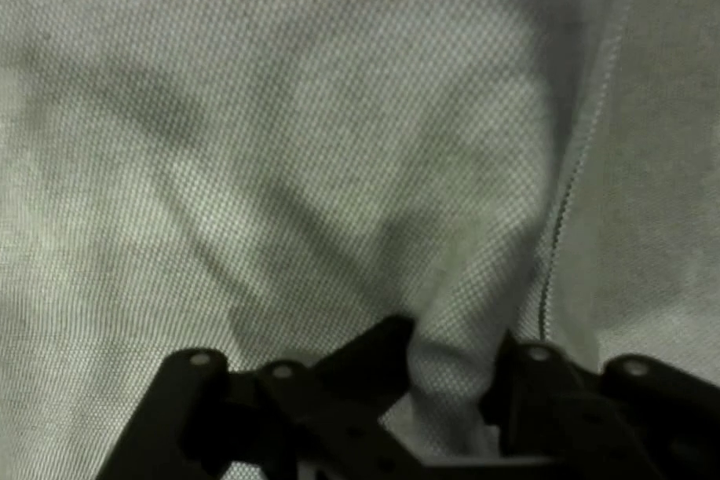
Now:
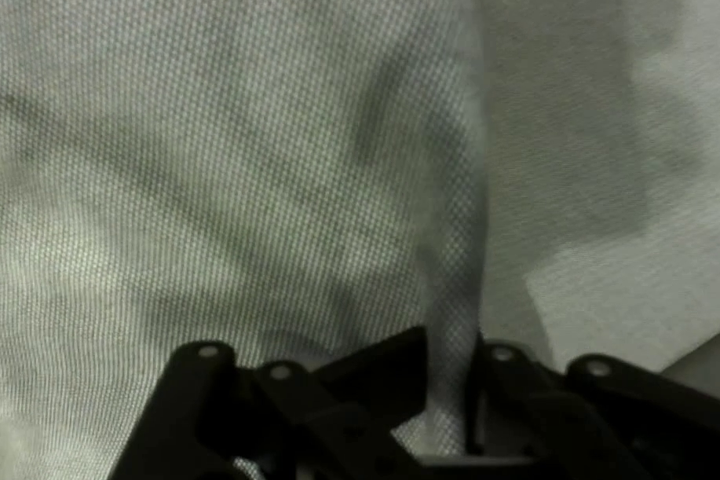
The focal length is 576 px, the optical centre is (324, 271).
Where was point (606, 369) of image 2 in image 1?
on the gripper
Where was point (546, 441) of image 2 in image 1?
on the gripper
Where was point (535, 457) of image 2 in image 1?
on the gripper
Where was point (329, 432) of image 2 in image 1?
on the gripper
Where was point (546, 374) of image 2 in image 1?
on the gripper
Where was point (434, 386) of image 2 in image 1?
on the gripper
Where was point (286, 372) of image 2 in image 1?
on the gripper
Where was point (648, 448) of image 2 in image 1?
on the gripper
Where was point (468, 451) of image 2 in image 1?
on the gripper
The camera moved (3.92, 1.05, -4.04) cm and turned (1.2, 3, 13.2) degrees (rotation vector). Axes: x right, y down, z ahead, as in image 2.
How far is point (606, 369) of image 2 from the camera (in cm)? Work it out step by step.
In image 1: it moves with the camera, so can't triangulate
Estimated depth ≈ 12.0 cm
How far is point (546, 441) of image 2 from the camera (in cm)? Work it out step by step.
In image 1: it moves with the camera, so can't triangulate
Estimated depth ≈ 9.3 cm
